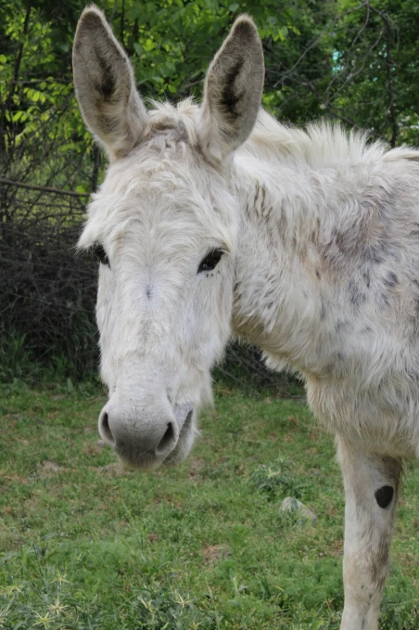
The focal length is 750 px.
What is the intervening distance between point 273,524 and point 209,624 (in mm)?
1329

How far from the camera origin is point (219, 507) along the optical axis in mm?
4978

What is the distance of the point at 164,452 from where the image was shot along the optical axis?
2.11 m

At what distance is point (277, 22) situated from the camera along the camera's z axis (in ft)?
23.0

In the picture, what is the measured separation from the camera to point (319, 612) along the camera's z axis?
3690mm

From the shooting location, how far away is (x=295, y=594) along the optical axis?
3.77 metres

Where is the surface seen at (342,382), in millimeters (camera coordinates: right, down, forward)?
(498, 253, 2803)

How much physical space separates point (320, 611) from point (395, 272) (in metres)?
1.88

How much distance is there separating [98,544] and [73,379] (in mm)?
3546

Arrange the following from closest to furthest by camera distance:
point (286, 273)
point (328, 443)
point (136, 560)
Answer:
1. point (286, 273)
2. point (136, 560)
3. point (328, 443)

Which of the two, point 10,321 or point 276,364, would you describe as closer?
point 276,364

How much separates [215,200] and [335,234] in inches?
23.4

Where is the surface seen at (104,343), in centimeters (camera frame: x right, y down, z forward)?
(-34, 9, 239)

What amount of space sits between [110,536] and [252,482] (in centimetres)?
124

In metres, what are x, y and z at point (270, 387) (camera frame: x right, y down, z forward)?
(0.63, 0.75, 7.77)

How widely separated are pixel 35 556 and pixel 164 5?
5.58 metres

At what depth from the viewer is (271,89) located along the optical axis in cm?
811

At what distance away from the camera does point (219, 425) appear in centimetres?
660

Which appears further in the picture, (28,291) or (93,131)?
(28,291)

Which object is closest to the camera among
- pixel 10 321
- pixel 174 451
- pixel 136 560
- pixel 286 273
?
pixel 174 451

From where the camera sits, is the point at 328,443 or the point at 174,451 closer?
the point at 174,451

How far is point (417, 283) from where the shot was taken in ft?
8.93

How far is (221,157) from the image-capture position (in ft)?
8.22
